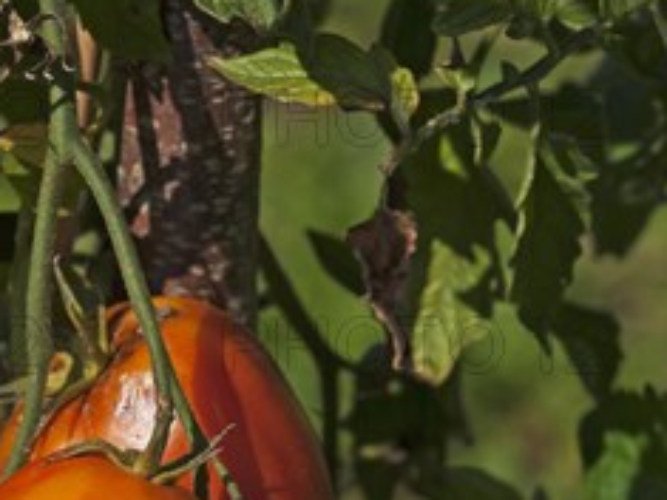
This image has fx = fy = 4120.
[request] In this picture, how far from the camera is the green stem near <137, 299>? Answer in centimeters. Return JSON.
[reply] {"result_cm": 77.5}
